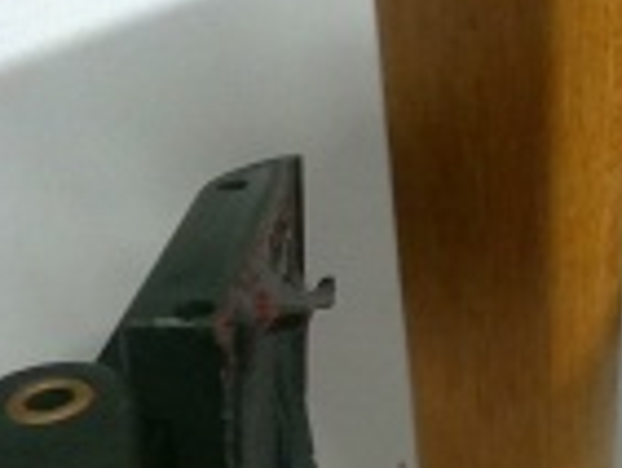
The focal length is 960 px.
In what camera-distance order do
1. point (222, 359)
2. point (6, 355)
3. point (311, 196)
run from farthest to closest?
point (311, 196), point (6, 355), point (222, 359)

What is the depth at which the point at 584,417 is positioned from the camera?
84mm

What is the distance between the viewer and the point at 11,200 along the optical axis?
179 millimetres

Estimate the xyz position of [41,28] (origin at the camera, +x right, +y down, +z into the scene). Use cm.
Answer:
(-5.6, -4.3, 20.8)

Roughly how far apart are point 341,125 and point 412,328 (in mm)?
125

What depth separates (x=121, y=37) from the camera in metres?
0.211

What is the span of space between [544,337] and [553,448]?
13 mm

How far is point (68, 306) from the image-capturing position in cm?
16.8

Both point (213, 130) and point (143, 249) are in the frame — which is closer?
point (143, 249)

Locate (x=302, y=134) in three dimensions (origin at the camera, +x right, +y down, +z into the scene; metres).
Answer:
(-0.001, -0.021, 0.204)

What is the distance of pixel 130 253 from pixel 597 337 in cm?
11.2

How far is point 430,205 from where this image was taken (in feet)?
0.261

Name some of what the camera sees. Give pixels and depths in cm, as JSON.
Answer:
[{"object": "wooden rail", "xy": [496, 121], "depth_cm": 7.1}]

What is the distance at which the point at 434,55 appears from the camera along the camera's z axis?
0.237ft

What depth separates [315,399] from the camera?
0.544ft

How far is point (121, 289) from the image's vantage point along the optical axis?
17.2 cm
